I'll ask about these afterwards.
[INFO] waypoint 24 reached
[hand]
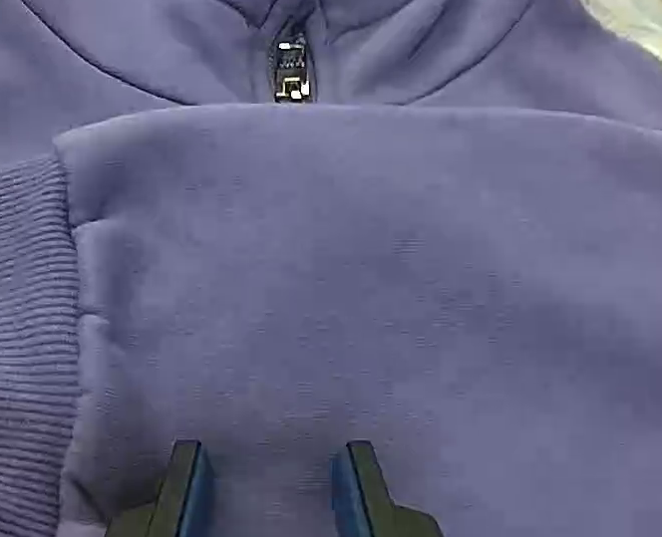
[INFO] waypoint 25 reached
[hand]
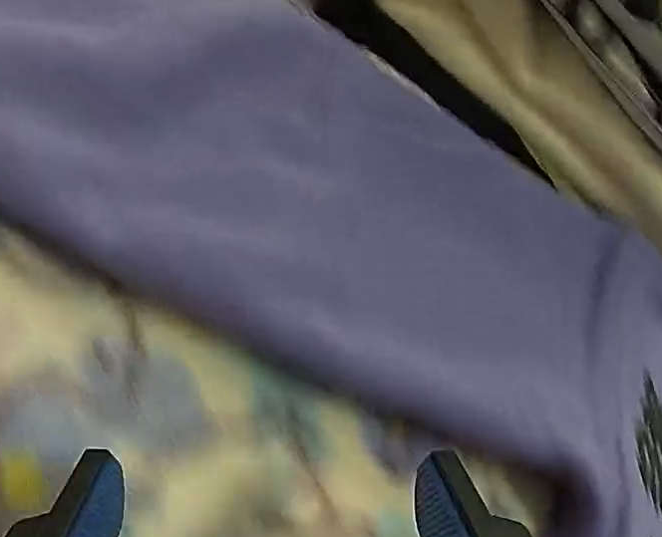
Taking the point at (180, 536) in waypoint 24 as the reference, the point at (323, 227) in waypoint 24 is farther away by 2.1 in.
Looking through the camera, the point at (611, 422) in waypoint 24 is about 5.1 in away.
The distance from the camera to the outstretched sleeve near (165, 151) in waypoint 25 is 6.7 in.
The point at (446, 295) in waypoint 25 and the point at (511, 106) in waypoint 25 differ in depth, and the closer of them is the point at (446, 295) in waypoint 25.
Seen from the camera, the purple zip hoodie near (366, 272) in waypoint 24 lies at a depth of 5.3 in.
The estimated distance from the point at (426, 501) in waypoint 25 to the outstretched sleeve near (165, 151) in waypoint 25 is 4.6 in.
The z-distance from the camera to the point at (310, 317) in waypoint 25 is 6.8 in.
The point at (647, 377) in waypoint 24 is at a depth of 5.5 in.
